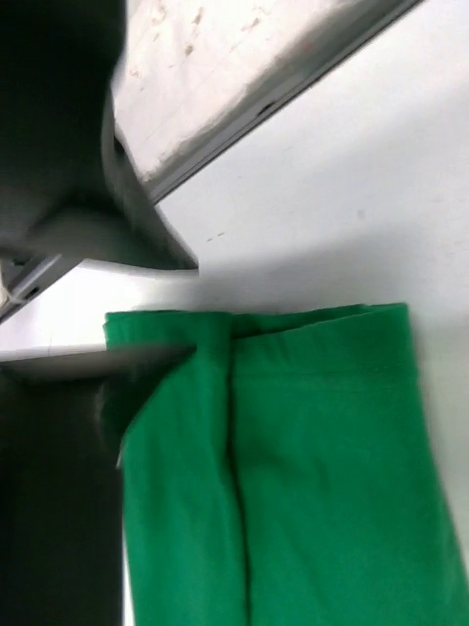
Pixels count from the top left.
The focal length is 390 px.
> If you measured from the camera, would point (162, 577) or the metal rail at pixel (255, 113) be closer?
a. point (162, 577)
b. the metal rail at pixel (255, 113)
b
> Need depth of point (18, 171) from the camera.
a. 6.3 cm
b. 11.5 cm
a
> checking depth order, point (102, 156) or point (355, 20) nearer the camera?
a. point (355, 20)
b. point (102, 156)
b
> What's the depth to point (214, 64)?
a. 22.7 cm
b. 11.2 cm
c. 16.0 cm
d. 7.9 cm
c
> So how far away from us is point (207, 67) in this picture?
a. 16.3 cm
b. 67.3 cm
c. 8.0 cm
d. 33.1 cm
a
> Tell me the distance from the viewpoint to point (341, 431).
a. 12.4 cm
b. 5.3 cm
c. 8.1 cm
a
